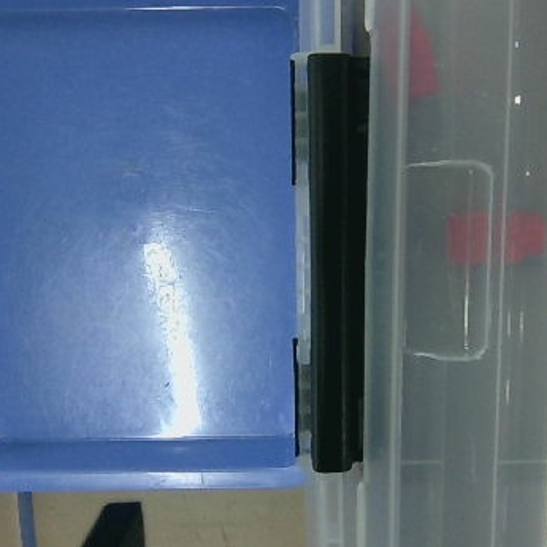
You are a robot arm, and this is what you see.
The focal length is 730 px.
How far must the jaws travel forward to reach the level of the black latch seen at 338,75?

0.16 meters forward.

